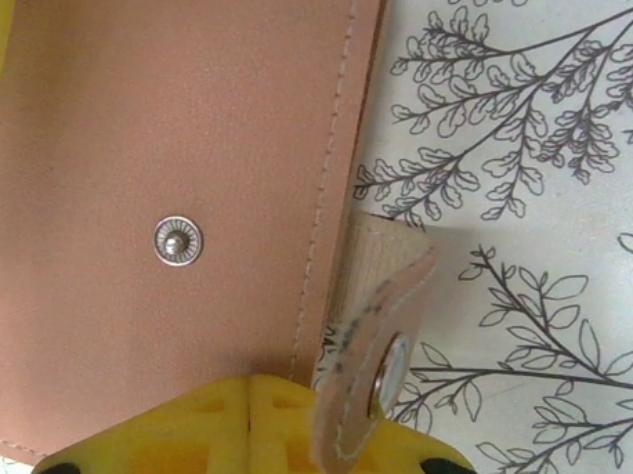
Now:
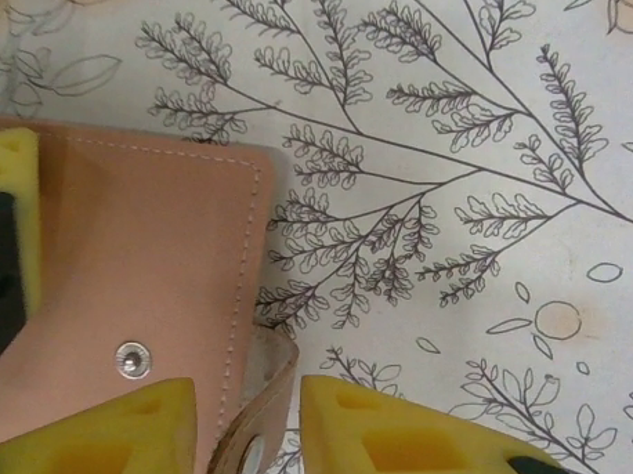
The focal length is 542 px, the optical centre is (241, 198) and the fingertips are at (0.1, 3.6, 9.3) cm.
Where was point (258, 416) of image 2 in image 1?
[401, 305]
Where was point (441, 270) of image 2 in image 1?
out of view
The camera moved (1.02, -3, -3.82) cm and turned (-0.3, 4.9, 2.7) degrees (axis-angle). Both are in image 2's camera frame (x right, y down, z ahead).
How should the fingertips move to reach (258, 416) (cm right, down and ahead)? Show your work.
In image 1: (401, 305)
Lens distortion: small
With the camera's turn undone = (401, 305) rotated by (0.3, -4.9, -2.7) degrees = (356, 293)
Disparity in y = 293 − 416 = -123 px
Pixels from centre = 293 − 198 = 95 px
Depth = (focal length × move down − pixels from centre × move ahead) / disparity = (542 × (-3) − 95 × (-3.82)) / (-123) = (-1626 − (-362.9)) / (-123) = -1263.1 / (-123) = 10.3 cm
Right of the camera = (x − centre x) × depth / focal length = (258 − 241) × 10.3 / 542 = 0.3 cm
Down from the camera = (y − centre y) × depth / focal length = (416 − 198) × 10.3 / 542 = 4.1 cm
From the fingertips = (right, down, depth) − fingertips = (0.3, 4.1, 10.3) − (0.1, 3.6, 9.3) = (0.2, 0.5, 1.0) cm
Would the fingertips close on that exact spot? maybe
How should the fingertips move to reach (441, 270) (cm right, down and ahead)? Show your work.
In image 1: out of view, so can't triangulate
Depth by eye ≈ 12.1 cm
Right of the camera = (x − centre x) × depth / focal length = (441 − 241) × 12.1 / 542 = 4.5 cm
Down from the camera = (y − centre y) × depth / focal length = (270 − 198) × 12.1 / 542 = 1.6 cm
From the fingertips = (right, down, depth) − fingertips = (4.5, 1.6, 12.1) − (0.1, 3.6, 9.3) = (4.4, -2.0, 2.8) cm
Would the fingertips close on that exact spot? no
